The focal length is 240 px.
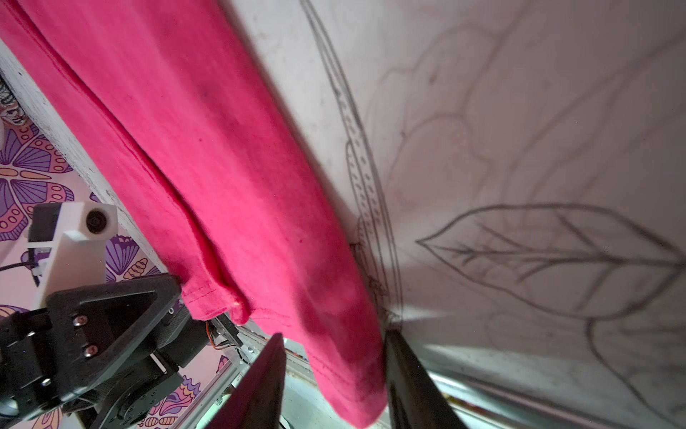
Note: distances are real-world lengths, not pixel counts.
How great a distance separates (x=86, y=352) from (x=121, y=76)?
0.625ft

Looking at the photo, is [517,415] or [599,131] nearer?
[599,131]

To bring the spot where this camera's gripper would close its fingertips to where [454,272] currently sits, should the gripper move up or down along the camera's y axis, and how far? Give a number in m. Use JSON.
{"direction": "up", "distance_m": 0.036}

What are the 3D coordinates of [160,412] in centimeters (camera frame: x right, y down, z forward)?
(-42.3, 45.1, 57.6)

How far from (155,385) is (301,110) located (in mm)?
395

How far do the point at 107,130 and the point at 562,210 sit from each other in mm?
186

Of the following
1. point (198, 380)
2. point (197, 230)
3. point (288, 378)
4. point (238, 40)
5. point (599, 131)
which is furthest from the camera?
point (198, 380)

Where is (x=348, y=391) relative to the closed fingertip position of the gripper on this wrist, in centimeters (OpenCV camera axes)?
(0.4, 1.6, 0.0)

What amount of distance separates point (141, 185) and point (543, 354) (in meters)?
0.204

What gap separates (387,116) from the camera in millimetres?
50

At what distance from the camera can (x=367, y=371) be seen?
91mm

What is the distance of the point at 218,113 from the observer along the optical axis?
64 mm

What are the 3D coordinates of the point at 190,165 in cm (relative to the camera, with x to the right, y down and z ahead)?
(-5.6, -1.6, 9.1)

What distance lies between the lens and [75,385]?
0.528ft

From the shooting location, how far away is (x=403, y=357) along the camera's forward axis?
0.079m

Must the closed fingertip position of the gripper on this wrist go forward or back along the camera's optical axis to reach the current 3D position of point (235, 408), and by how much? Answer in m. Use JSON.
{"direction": "back", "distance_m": 0.034}

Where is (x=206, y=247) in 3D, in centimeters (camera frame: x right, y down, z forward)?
(-7.8, 2.1, 14.4)

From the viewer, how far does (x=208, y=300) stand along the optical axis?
0.588 feet

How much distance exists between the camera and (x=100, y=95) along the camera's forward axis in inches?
4.10

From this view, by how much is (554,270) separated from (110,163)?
22.3 cm

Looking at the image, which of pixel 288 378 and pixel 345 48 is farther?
pixel 288 378

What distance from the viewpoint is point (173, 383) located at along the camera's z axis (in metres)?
0.325

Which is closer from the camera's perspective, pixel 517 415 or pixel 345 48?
pixel 345 48

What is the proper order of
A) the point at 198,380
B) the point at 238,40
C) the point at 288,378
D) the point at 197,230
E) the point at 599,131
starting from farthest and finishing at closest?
1. the point at 198,380
2. the point at 288,378
3. the point at 197,230
4. the point at 238,40
5. the point at 599,131

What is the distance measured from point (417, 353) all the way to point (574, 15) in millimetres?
97

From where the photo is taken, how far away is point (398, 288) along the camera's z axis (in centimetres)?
7.8

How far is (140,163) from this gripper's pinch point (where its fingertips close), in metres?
0.131
